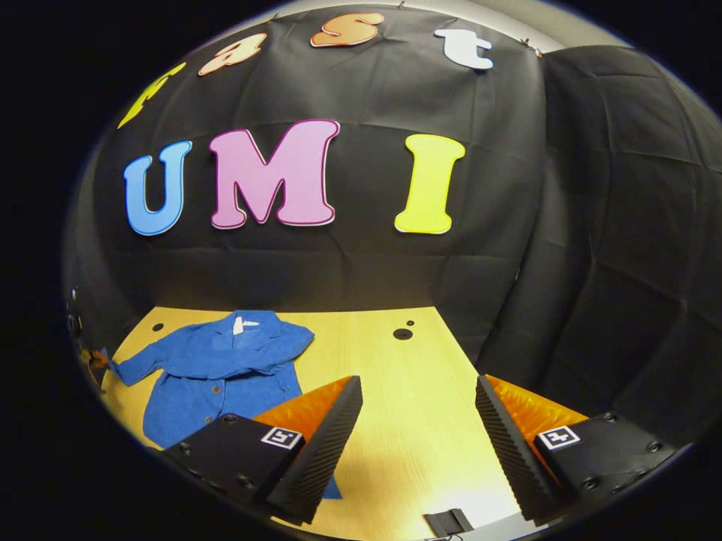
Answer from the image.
the spot at pixel 485,293 camera depth: 75.1 cm
3D distance between the spot at pixel 306,245 and the spot at pixel 485,293: 61.4 cm
viewer distance to the spot at pixel 280,185: 54.9 cm
the spot at pixel 569,219 depth (from camera): 47.4 cm
the spot at pixel 280,185–the spot at pixel 265,210 distance: 8.2 cm
